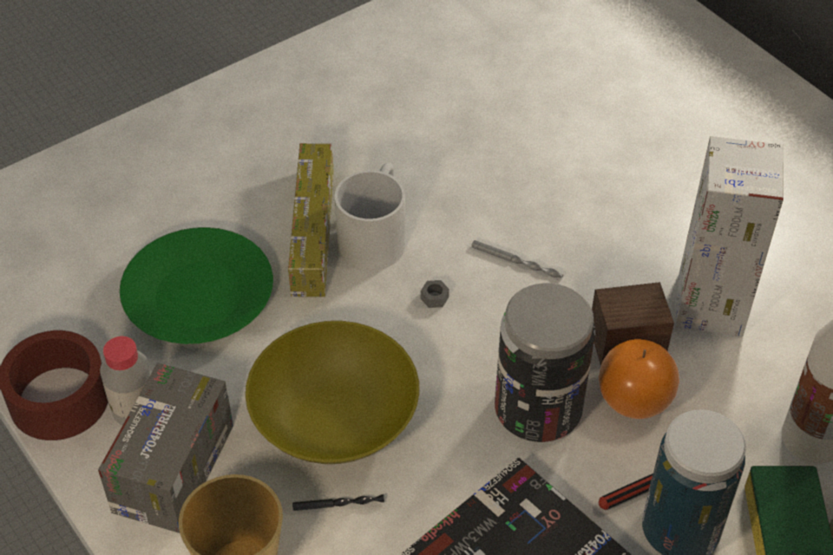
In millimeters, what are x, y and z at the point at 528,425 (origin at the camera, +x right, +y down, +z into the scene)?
(104, 139, 1303)

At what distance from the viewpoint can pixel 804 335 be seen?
141.2 centimetres

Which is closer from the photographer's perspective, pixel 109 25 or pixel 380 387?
pixel 380 387

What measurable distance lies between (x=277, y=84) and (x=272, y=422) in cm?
50.0

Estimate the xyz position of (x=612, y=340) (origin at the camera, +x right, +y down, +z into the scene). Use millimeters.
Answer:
(190, 61, 1353)

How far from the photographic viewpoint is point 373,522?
127.0 cm

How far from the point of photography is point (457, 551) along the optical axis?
4.016ft

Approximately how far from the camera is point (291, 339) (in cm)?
135.4

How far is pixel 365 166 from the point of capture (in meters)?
1.57

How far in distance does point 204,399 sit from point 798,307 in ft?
2.02

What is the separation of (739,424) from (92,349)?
627mm

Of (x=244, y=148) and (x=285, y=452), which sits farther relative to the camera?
(x=244, y=148)

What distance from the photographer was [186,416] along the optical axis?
4.116 ft

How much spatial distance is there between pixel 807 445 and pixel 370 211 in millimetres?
513

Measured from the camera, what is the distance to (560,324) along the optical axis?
4.050ft

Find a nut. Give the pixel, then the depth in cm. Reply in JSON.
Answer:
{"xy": [435, 288], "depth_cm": 144.3}

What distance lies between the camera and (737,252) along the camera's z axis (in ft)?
4.33

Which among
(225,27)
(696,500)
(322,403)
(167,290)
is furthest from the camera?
(225,27)

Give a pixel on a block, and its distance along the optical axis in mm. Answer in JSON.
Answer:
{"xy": [631, 316], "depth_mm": 1350}
